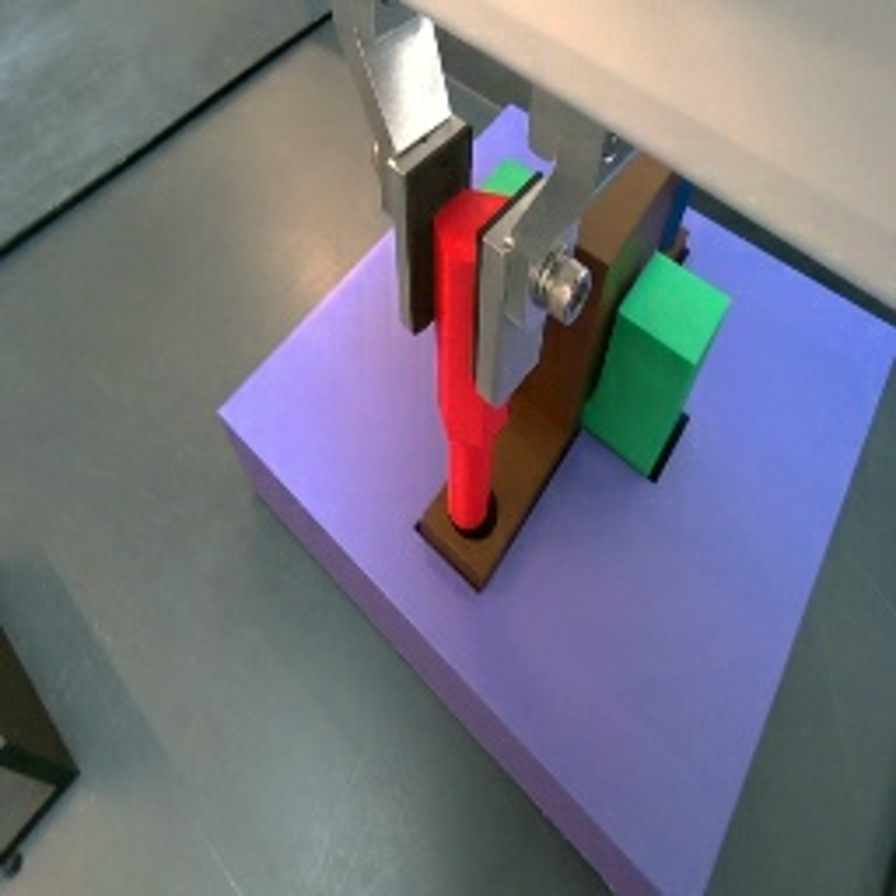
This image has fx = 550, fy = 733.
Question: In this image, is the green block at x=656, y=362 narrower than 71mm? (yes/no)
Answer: Yes

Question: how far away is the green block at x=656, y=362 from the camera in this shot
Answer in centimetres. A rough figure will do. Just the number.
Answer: 19

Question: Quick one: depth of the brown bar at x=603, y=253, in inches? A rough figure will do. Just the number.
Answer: 7

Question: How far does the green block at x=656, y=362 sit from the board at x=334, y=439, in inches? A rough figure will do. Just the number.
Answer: 5

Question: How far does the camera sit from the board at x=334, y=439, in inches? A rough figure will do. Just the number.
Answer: 9

